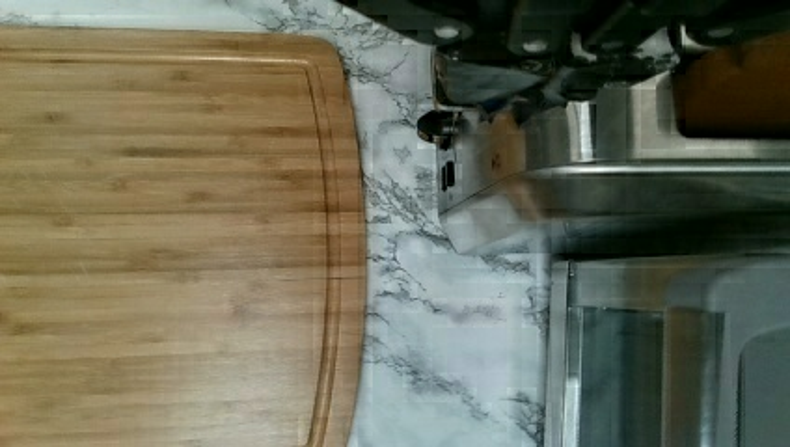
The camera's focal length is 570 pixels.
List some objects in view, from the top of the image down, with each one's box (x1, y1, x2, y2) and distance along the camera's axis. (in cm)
wooden cutting board: [0, 28, 365, 447]; 36.7 cm
stainless steel sink: [546, 255, 790, 447]; 35.8 cm

